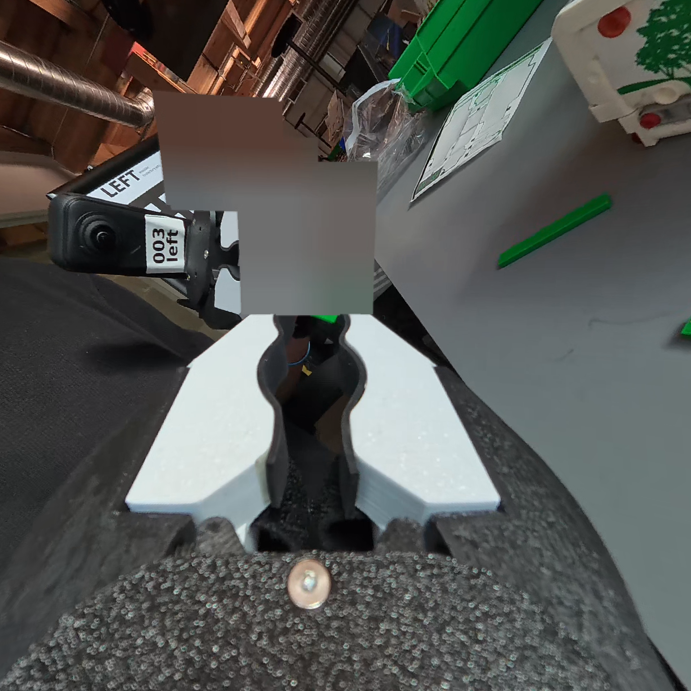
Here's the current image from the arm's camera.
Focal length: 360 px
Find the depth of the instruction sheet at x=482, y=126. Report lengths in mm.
About 338 mm.
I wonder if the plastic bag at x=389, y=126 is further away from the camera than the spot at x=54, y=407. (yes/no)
Yes.
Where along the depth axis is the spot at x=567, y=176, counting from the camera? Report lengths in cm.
About 18.8 cm.
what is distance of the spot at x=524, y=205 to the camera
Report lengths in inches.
About 8.1 in.
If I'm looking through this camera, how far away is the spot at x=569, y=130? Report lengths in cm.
About 21.3 cm.
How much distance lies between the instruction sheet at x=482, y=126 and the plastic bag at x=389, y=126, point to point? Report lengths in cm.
About 31.3 cm.
